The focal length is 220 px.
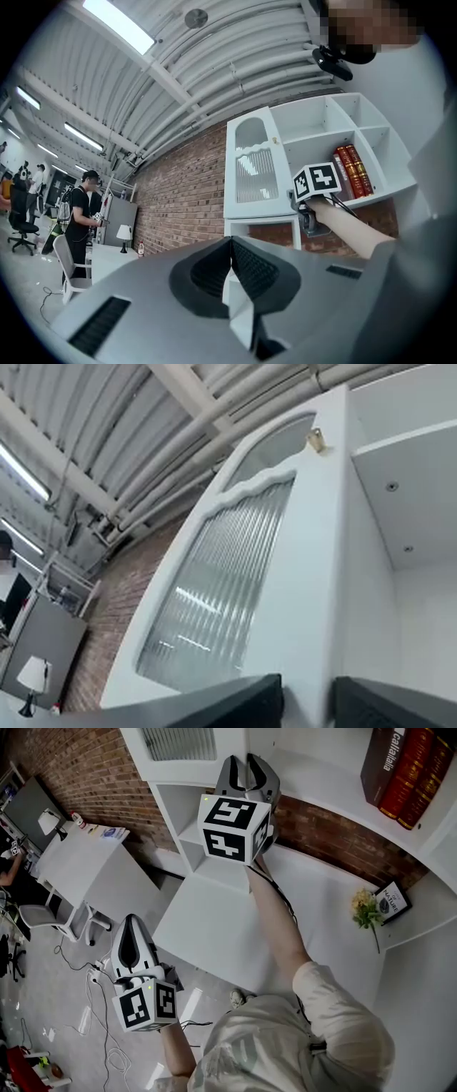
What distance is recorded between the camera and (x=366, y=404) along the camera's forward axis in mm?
395

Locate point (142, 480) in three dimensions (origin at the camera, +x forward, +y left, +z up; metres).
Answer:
(1.853, 0.705, 0.521)

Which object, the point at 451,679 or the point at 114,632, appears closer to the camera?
the point at 451,679

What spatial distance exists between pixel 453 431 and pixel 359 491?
0.125 metres

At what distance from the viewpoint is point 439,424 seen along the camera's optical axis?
0.155 metres

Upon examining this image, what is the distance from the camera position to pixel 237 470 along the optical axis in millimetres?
432

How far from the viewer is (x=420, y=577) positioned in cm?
27.4

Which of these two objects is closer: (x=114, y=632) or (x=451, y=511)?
(x=451, y=511)

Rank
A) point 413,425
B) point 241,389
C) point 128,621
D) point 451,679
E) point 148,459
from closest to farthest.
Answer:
1. point 451,679
2. point 413,425
3. point 241,389
4. point 128,621
5. point 148,459

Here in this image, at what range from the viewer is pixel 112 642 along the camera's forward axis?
1416mm

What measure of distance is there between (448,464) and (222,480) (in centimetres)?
35.3

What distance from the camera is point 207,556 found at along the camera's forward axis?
11.03 inches

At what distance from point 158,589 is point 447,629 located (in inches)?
15.83

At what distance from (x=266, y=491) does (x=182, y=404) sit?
148.2 cm

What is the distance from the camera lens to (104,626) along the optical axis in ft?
5.832

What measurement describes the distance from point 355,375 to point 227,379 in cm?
90.8

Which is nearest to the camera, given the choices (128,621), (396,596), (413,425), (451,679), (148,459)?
(451,679)

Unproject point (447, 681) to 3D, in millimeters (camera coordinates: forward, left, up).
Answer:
(164, -267, -177)

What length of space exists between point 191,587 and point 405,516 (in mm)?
292

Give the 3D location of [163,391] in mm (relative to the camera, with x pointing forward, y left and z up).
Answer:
(1640, 566, 1179)

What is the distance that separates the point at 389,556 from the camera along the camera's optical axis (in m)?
0.294

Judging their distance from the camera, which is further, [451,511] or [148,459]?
[148,459]

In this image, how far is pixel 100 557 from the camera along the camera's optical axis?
363.3 cm
